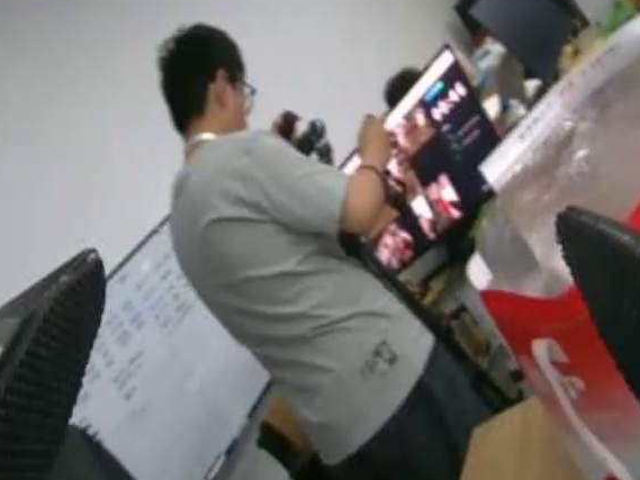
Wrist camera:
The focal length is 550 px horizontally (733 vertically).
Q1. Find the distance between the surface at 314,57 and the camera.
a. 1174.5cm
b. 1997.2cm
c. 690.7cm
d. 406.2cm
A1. d

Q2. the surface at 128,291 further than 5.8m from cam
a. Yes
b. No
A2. b

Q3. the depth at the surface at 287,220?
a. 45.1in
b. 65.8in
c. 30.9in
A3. a

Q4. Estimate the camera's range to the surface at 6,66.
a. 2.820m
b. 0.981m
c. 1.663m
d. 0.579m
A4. a

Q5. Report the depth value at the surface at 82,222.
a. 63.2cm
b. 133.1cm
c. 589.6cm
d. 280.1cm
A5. d

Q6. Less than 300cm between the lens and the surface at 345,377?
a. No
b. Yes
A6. b

